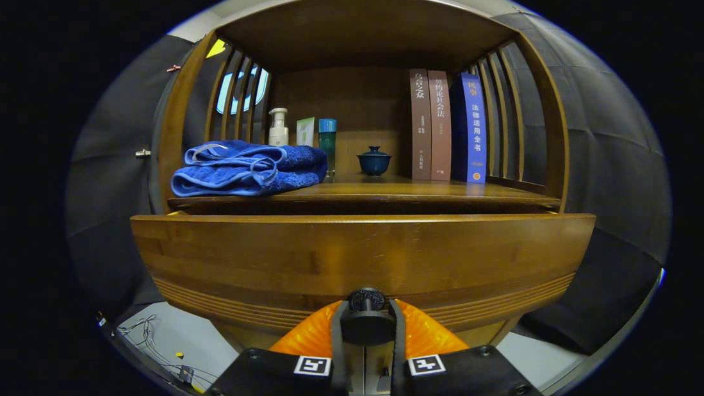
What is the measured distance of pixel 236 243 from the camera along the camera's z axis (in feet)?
0.423

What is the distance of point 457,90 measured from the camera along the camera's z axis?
1.118 feet

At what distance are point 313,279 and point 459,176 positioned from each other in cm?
36.4

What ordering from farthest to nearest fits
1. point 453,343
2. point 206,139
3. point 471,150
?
point 471,150, point 206,139, point 453,343

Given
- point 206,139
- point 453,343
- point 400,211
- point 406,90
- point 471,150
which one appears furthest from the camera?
point 406,90

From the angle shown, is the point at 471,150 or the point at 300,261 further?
the point at 471,150

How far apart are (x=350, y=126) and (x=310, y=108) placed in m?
0.124

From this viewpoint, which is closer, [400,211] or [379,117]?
[400,211]

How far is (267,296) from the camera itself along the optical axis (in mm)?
133

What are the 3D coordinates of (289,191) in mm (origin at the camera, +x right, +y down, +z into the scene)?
(-69, -10, 224)

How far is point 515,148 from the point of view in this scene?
0.274 meters

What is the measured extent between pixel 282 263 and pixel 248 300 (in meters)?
0.056

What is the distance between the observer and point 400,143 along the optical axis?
0.514 metres

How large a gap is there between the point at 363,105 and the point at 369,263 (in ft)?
1.636

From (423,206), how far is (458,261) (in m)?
0.070

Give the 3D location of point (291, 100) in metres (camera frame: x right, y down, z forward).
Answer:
(-0.172, -0.309, 0.505)

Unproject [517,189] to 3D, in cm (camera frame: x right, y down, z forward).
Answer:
(26.5, -2.4, 26.2)

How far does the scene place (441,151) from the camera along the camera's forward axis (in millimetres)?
357

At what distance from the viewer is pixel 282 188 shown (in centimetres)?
20.8

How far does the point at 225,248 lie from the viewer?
5.11 inches

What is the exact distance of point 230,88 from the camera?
31.2 cm

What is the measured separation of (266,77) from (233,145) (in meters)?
0.365

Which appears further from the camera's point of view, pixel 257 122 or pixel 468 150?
pixel 257 122
